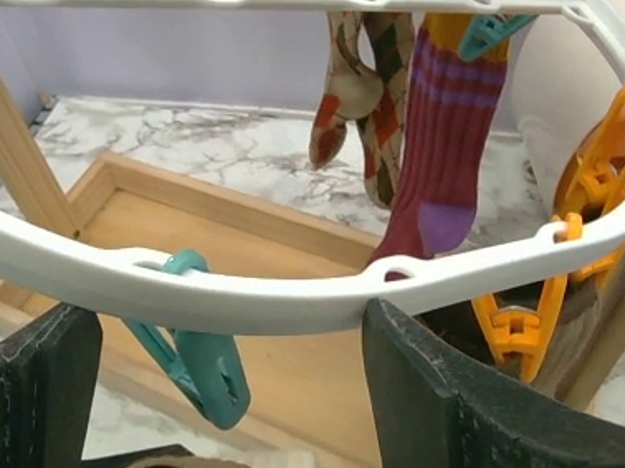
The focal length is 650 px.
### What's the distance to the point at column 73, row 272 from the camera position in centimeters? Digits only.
12.9

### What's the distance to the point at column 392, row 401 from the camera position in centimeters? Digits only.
11.9

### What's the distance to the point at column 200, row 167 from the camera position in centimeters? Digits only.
80.9

